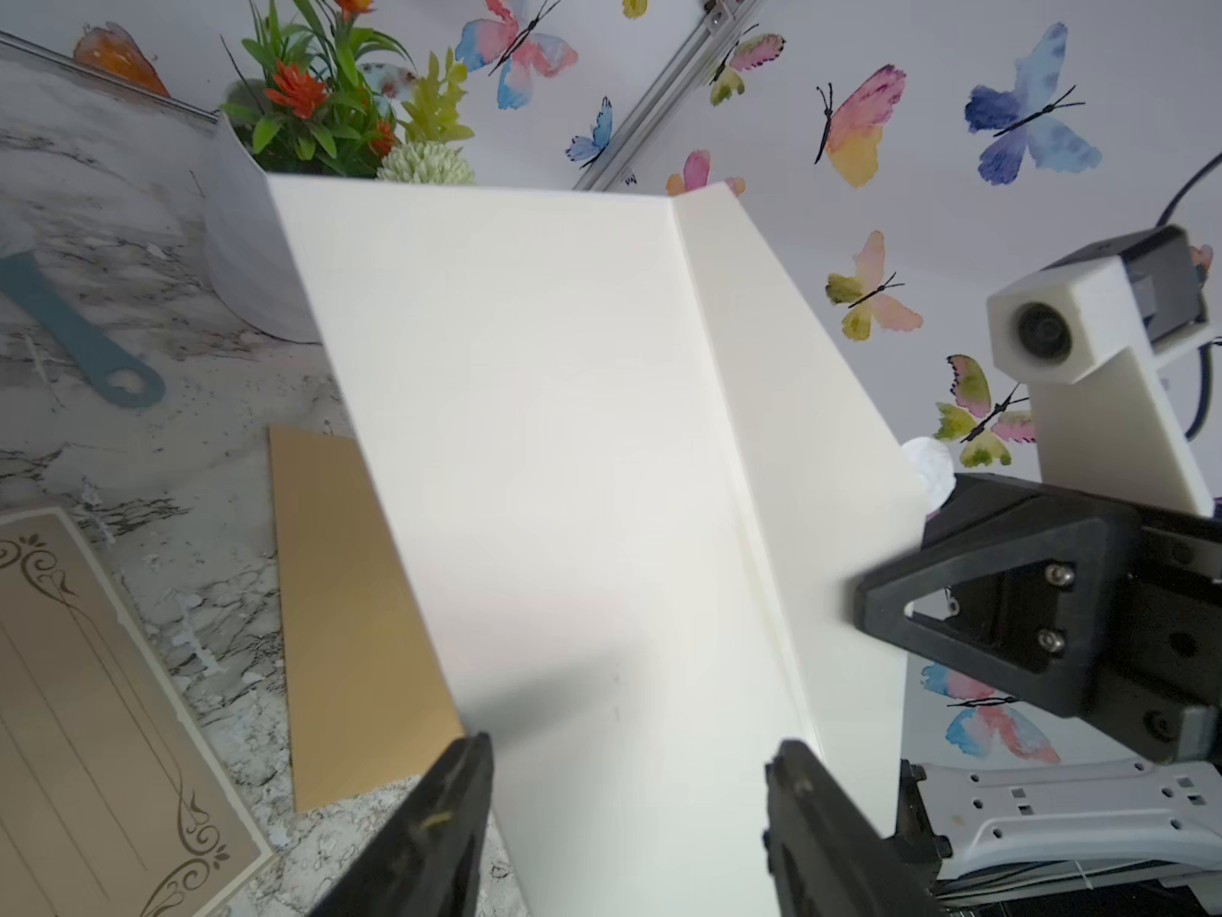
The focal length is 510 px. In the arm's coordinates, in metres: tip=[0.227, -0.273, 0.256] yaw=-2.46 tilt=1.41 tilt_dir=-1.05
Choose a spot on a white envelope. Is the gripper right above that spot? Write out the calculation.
White envelope: pixel (649, 485)
Spot straight below the gripper: (530, 803)
Offset right in the image ≈ -0.004 m
Offset up in the image ≈ 0.057 m
Image right, in the arm's axes = (cos(yaw), sin(yaw)) = (cos(-2.46), sin(-2.46)) = (-0.777, -0.630)
Image up, in the arm's axes = (-sin(yaw), cos(yaw)) = (0.630, -0.777)
Move = offset right * image right + offset up * image up = -0.004 * (-0.777, -0.630) + 0.057 * (0.630, -0.777) = (0.039, -0.042) m
Target = tip + move = (0.227, -0.273) + (0.039, -0.042) = (0.266, -0.315) m
Distance to move = sqrt(0.039^2 + (-0.042)^2) = 0.057 m
Lined up (within 0.02 m)? 0.057 >= 0.02, so no
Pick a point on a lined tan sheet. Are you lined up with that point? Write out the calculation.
Lined tan sheet: pixel (63, 804)
Spot straight below the gripper: (530, 803)
Offset right in the image ≈ -0.075 m
Offset up in the image ≈ 0.036 m
Image right, in the arm's axes = (cos(yaw), sin(yaw)) = (cos(-2.46), sin(-2.46)) = (-0.777, -0.630)
Image up, in the arm's axes = (-sin(yaw), cos(yaw)) = (0.630, -0.777)
Move = offset right * image right + offset up * image up = -0.075 * (-0.777, -0.630) + 0.036 * (0.630, -0.777) = (0.081, 0.019) m
Target = tip + move = (0.227, -0.273) + (0.081, 0.019) = (0.308, -0.254) m
Distance to move = sqrt(0.081^2 + 0.019^2) = 0.083 m
Lined up (within 0.02 m)? 0.083 >= 0.02, so no
